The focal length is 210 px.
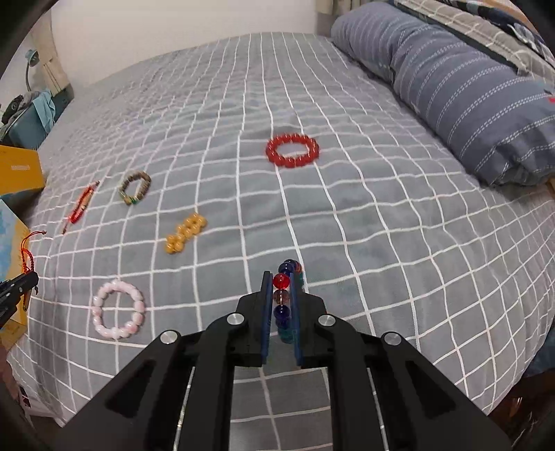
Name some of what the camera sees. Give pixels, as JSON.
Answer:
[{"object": "red bead bracelet", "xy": [292, 150]}, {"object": "amber bead bracelet", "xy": [186, 232]}, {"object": "striped blue pillow", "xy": [461, 90]}, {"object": "pink bead bracelet", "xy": [118, 314]}, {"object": "multicoloured glass bead bracelet", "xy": [283, 290]}]

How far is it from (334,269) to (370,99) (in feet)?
1.426

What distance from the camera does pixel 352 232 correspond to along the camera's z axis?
0.685ft

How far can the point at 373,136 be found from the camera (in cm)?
30.2

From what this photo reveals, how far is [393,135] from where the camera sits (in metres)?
0.304

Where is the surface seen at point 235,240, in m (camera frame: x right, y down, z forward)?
(-0.047, 0.014, 0.206)

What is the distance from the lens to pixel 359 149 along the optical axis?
0.910 ft

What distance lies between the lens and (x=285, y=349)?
154mm

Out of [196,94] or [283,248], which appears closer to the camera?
[283,248]

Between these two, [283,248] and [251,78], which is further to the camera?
[251,78]

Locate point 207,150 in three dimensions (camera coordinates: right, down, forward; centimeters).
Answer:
(-11.1, -11.0, 28.7)

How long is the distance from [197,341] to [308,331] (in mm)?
40

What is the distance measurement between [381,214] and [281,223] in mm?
109

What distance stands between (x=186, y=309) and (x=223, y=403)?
151mm

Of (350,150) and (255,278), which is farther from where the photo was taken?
(350,150)

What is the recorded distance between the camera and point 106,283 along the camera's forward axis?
166 mm

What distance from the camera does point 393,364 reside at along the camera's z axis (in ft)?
0.158

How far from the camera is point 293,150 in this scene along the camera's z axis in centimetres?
28.5
